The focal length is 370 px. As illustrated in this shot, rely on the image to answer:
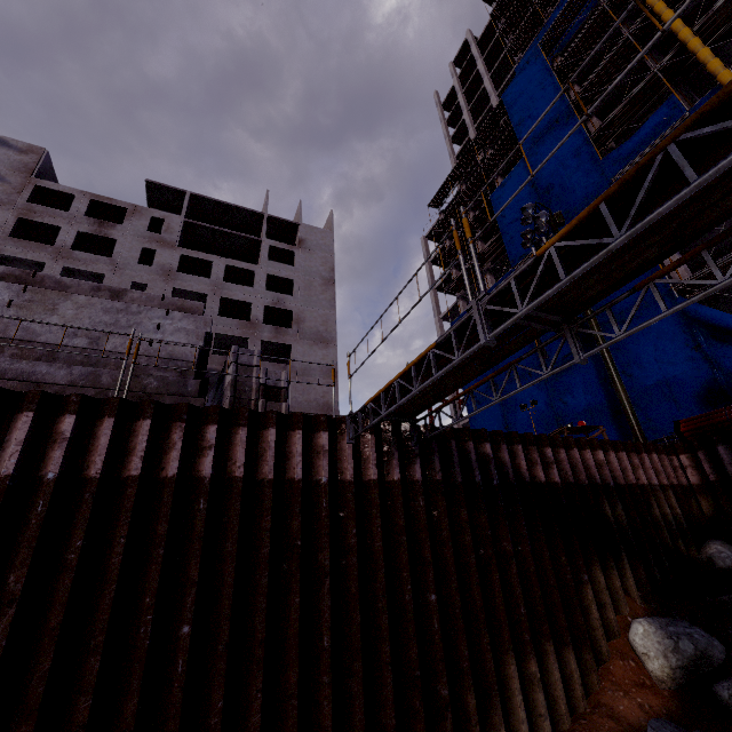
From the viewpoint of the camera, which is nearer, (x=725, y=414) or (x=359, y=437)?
(x=359, y=437)

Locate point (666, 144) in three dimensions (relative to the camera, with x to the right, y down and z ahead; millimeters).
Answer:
(2064, -1521, 2516)

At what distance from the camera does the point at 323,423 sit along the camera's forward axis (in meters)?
7.13

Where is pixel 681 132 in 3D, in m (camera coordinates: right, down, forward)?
(2.10, -1.56, 2.44)

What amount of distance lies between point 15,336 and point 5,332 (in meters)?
0.17

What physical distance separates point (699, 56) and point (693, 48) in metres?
0.69

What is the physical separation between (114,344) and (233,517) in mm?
3979

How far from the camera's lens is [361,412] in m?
7.22

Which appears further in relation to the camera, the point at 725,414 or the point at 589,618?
the point at 725,414

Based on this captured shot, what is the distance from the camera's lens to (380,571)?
636 centimetres

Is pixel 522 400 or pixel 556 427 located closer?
pixel 556 427

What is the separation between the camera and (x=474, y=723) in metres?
5.91

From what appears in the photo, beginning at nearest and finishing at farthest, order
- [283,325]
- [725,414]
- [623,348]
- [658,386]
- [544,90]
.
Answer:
[725,414] < [658,386] < [623,348] < [544,90] < [283,325]

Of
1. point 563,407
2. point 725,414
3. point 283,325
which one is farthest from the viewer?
point 283,325

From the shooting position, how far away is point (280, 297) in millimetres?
37156

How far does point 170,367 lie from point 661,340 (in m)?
21.2

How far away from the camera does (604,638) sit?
759cm

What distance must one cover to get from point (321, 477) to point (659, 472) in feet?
34.4

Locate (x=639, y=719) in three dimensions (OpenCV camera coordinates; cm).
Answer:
(475, 614, 634)

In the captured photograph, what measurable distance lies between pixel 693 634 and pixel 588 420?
1536 centimetres

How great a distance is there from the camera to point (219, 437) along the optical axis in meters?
6.29

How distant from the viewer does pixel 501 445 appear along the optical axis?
8.78 meters

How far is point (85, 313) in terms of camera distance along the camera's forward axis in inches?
271
